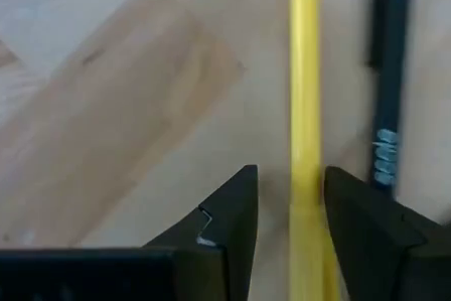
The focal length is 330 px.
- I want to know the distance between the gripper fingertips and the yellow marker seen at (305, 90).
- Roughly 0.030 meters.
